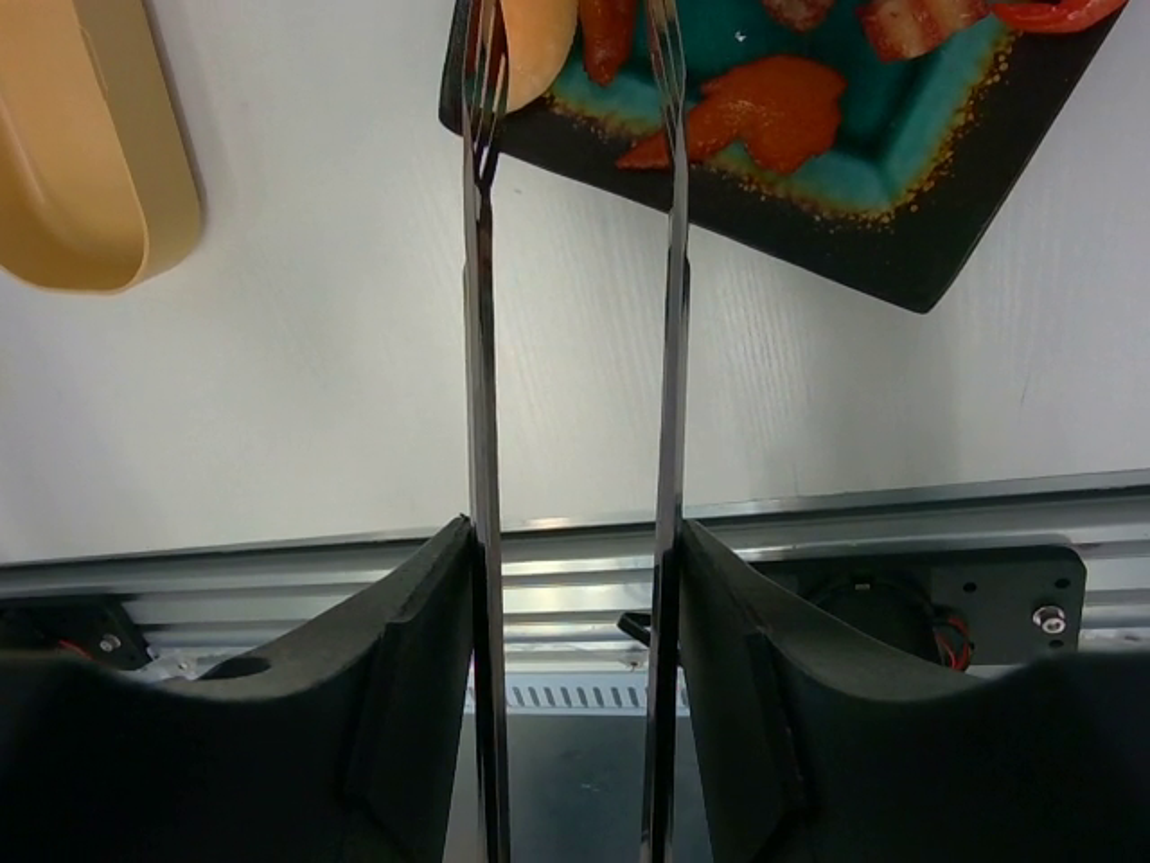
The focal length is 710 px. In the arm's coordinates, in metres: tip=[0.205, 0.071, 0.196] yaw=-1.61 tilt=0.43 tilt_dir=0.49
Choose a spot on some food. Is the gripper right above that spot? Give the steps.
Food: pixel (521, 45)
Where the gripper would land: (673, 286)
Gap right in the picture ≈ -0.056 m
Gap up in the picture ≈ 0.093 m
Picture right, in the arm's axes = (cos(yaw), sin(yaw)) = (cos(-1.61), sin(-1.61)) = (-0.039, -0.999)
Picture up, in the arm's axes = (-sin(yaw), cos(yaw)) = (0.999, -0.039)
Move = gap right * picture right + gap up * picture up = -0.056 * (-0.039, -0.999) + 0.093 * (0.999, -0.039) = (0.095, 0.052) m
Target = tip + move = (0.205, 0.071) + (0.095, 0.052) = (0.300, 0.123) m
Distance to move = sqrt(0.095^2 + 0.052^2) = 0.108 m
Lined up (within 0.02 m)? 0.108 >= 0.02, so no
